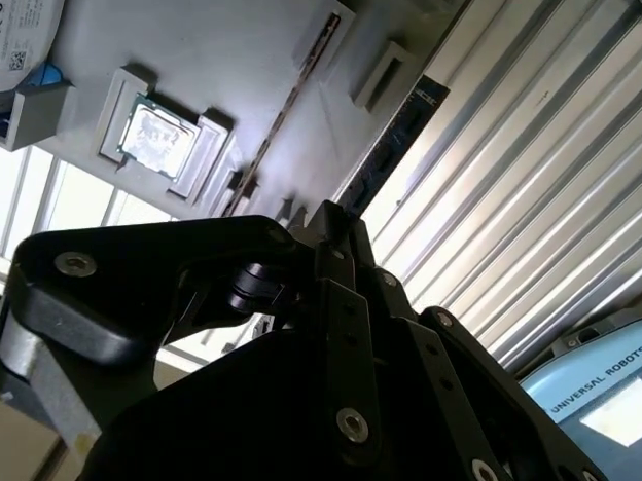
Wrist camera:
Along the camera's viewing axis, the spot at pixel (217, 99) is 22.7 centimetres out.
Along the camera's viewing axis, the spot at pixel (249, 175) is 24.5 centimetres out.
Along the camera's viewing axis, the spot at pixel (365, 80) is 22.1 centimetres out.
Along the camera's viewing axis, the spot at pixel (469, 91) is 23.1 centimetres out.
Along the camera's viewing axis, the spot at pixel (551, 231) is 27.2 centimetres out.
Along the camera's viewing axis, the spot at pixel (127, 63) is 21.9 centimetres out.
